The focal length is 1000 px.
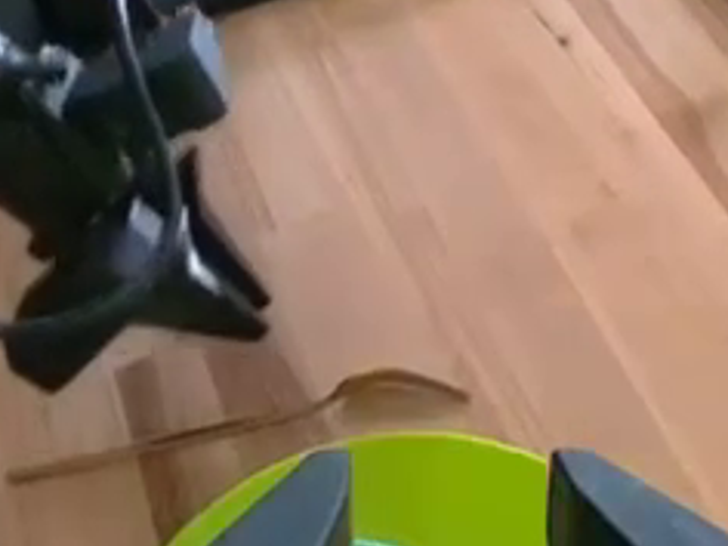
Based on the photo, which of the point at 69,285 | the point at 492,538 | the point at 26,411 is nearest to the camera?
the point at 69,285

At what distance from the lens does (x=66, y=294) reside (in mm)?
367

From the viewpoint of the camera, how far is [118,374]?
19.39 inches

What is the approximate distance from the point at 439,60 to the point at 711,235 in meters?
0.19

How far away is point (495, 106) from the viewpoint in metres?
0.57

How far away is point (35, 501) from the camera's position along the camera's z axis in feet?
1.50

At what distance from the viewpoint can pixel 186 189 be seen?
45.9 cm

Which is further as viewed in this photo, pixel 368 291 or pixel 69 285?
pixel 368 291

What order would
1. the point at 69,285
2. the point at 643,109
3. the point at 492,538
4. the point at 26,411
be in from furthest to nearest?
the point at 643,109 → the point at 26,411 → the point at 492,538 → the point at 69,285

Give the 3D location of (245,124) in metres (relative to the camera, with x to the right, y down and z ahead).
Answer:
(-0.068, -0.085, 0.582)

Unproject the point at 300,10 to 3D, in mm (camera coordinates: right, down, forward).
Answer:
(-39, -163, 633)

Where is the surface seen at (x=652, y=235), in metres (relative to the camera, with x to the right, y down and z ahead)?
(0.145, -0.018, 0.505)

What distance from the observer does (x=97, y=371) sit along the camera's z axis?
19.49 inches

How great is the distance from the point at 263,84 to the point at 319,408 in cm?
22.1

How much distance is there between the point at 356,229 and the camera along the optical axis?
0.53m

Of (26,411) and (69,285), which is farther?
(26,411)

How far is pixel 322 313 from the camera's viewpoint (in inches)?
19.67

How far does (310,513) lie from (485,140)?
18.95 inches

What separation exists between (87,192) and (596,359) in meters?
0.24

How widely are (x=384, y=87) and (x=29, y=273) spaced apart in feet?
0.73

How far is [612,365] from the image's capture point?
1.525ft

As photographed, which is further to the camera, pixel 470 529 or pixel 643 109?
pixel 643 109

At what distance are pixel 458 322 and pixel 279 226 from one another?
11.3 cm
